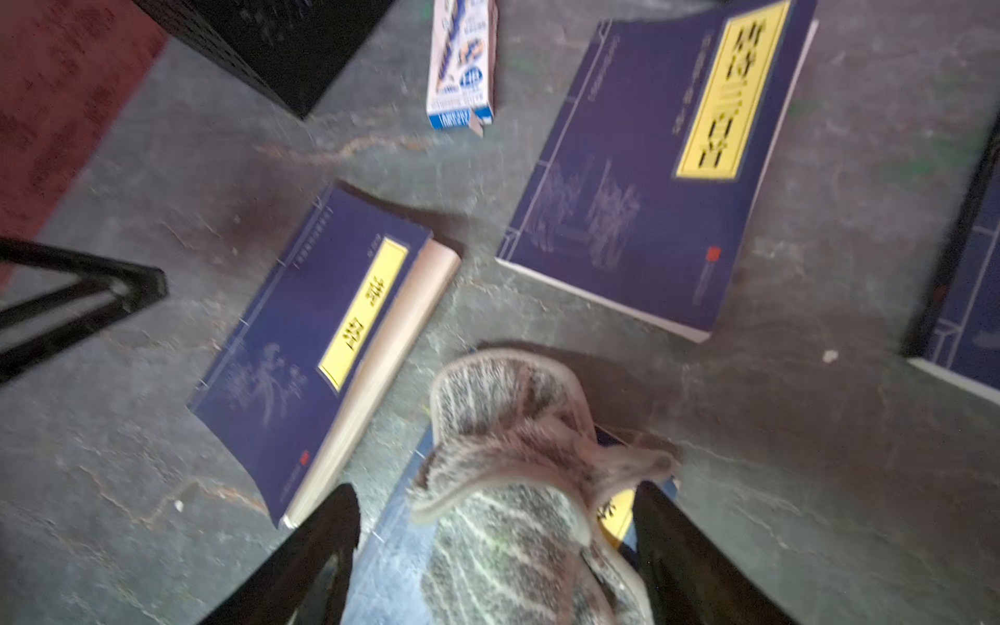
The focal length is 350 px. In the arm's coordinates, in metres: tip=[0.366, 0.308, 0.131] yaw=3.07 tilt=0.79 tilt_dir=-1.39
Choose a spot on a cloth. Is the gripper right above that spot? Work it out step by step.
Cloth: at (514, 488)
Where the gripper would land: (528, 478)
Gap right in the image ~ -0.007 m
Gap up in the image ~ -0.004 m
Image right, in the arm's axes = (cos(yaw), sin(yaw)) = (cos(3.07), sin(3.07)) = (-0.997, 0.072)
Image up, in the arm's axes = (-sin(yaw), cos(yaw)) = (-0.072, -0.997)
Move = gap right * image right + gap up * image up = -0.007 * (-0.997, 0.072) + (-0.004) * (-0.072, -0.997) = (0.007, 0.003) m
Target = tip + move = (0.366, 0.308) + (0.007, 0.003) = (0.373, 0.311) m
Distance to move = sqrt(0.007**2 + 0.003**2) = 0.008 m
Lined up (within 0.02 m)? 0.008 < 0.02, so yes
